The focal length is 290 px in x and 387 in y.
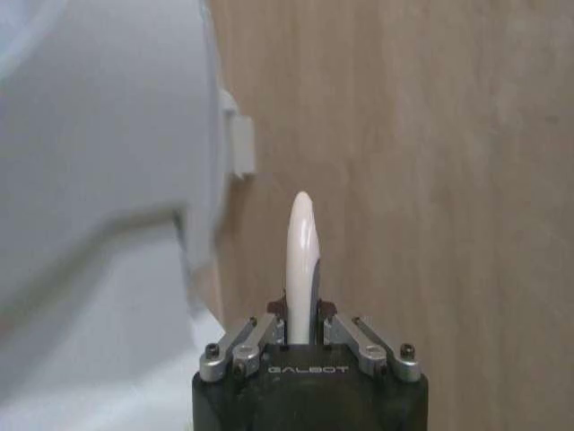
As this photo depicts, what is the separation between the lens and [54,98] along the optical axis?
141 mm

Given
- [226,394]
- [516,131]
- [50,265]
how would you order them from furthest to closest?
[516,131] > [50,265] > [226,394]

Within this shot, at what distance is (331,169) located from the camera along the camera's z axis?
48.5 centimetres

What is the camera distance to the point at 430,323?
0.405 m

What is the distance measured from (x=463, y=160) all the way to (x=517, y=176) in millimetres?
58

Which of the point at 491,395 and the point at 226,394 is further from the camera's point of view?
the point at 491,395

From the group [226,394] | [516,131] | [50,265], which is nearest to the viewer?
[226,394]

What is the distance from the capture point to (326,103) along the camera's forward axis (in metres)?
0.483

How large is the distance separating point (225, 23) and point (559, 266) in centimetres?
63.0

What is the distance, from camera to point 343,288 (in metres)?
0.482

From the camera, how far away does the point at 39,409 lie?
0.150m

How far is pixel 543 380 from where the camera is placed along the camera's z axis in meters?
0.334

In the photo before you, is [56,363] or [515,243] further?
[515,243]

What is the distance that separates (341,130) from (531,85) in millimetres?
238

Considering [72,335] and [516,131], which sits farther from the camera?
[516,131]

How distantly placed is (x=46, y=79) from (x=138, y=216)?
6.8cm

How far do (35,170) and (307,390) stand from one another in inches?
5.64

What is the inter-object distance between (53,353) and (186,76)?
146 mm

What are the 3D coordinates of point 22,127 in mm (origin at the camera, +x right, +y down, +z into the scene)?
(-120, -32, 131)

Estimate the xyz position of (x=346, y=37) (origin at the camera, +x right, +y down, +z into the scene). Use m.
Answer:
(0.089, -0.215, 0.454)

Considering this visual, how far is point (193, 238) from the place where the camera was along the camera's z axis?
0.715 ft

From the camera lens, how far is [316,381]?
0.116 meters

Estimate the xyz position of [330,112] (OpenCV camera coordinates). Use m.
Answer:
(0.067, -0.134, 0.480)
